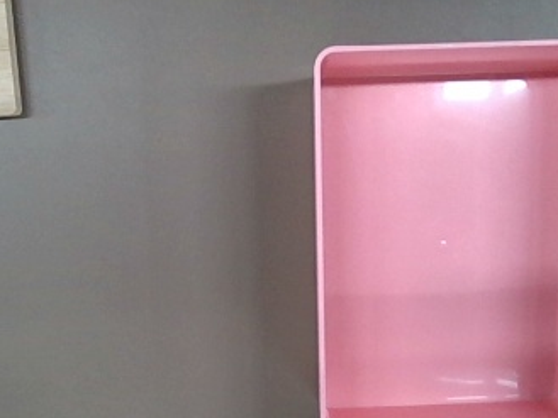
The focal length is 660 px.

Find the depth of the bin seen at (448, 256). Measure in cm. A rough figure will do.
60 cm.
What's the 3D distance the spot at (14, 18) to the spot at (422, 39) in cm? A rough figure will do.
35 cm.
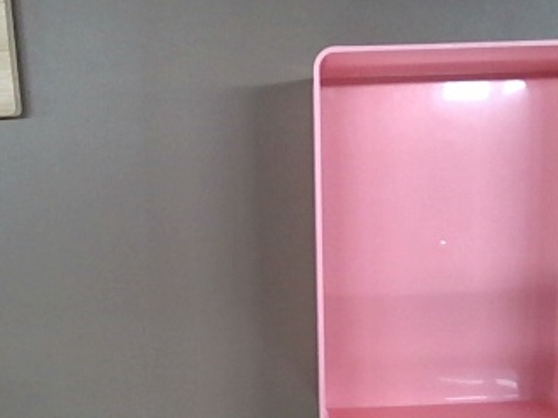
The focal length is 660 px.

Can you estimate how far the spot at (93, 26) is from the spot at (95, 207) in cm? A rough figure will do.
15 cm.
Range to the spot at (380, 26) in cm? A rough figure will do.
57 cm.
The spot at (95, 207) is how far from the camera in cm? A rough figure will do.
57 cm.
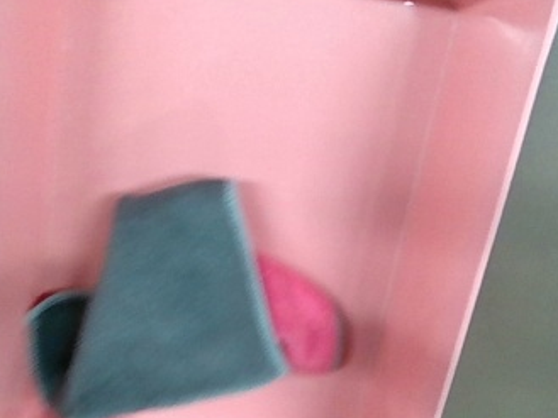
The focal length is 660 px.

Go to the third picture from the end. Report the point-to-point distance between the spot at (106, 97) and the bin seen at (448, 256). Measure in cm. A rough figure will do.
33 cm.
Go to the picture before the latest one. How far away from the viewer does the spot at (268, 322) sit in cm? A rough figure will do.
59 cm.
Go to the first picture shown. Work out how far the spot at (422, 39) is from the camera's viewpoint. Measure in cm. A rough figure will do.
58 cm.
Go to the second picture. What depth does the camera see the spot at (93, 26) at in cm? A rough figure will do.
56 cm.
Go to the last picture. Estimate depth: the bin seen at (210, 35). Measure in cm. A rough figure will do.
38 cm.
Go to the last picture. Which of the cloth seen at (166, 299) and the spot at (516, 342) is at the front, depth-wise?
The cloth seen at (166, 299).
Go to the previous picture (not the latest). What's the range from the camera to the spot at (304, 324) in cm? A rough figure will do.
59 cm.
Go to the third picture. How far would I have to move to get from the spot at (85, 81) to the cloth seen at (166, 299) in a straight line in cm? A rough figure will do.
14 cm.
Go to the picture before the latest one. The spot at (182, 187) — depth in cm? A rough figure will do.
58 cm.
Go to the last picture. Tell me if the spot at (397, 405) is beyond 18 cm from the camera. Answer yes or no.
Yes.
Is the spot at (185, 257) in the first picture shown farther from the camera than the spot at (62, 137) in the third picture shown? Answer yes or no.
Yes.
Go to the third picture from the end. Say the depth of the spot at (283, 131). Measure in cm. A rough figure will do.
58 cm.
